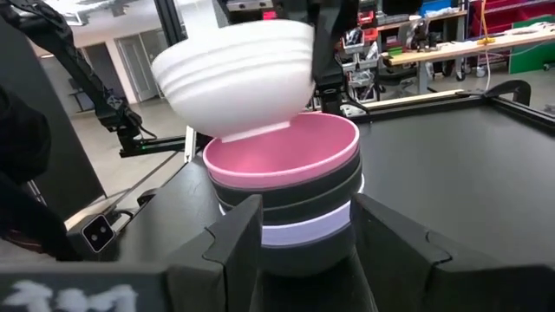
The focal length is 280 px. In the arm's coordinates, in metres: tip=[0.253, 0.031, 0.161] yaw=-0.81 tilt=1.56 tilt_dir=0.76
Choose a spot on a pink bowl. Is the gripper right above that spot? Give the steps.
Pink bowl: at (282, 154)
Spot straight below the gripper: below the picture
Error right in the picture ≈ -0.018 m
Error up in the picture ≈ 0.203 m
Picture right, in the arm's axes = (cos(yaw), sin(yaw)) = (cos(-0.81), sin(-0.81)) = (0.689, -0.724)
Picture up, in the arm's axes = (-sin(yaw), cos(yaw)) = (0.724, 0.689)
Move = error right · picture right + error up · picture up = -0.018 · (0.689, -0.724) + 0.203 · (0.724, 0.689) = (0.135, 0.153) m
Target = tip + move = (0.253, 0.031) + (0.135, 0.153) = (0.388, 0.184) m
Length of the move = √(0.135² + 0.153²) = 0.204 m
Lined up (within 0.02 m)? 0.204 ≥ 0.02, so no
